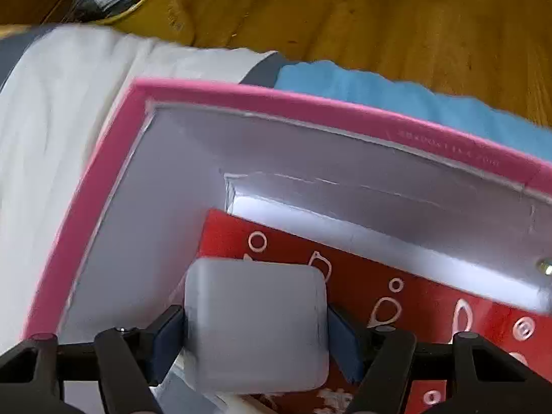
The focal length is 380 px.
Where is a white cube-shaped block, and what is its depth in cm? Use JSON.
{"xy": [256, 318], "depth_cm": 12.6}
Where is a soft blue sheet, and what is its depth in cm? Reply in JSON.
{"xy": [318, 79], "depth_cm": 24.5}
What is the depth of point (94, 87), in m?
0.31
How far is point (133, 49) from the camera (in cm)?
31.7
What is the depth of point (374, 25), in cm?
73.2
